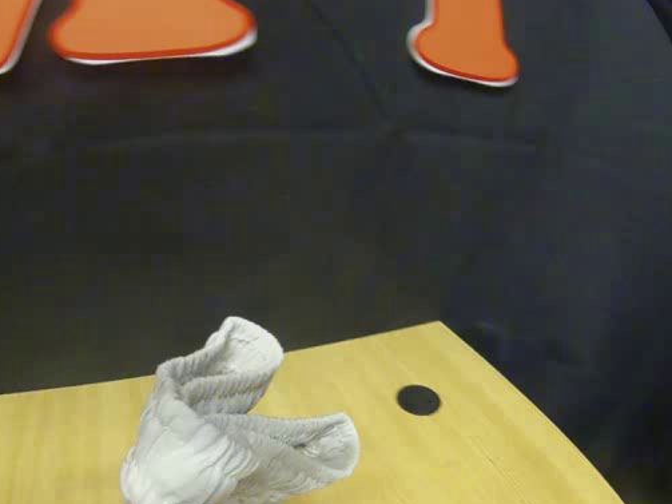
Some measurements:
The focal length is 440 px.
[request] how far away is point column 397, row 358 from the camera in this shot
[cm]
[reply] Estimated at 51.8 cm.
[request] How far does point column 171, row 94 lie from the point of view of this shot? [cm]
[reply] 31.3 cm.
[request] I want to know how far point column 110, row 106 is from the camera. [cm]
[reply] I'd estimate 29.5 cm.
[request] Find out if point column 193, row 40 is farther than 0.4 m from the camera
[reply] no
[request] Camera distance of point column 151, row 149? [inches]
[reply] The depth is 13.0 in.
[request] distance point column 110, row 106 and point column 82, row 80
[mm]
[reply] Around 34 mm, point to point.
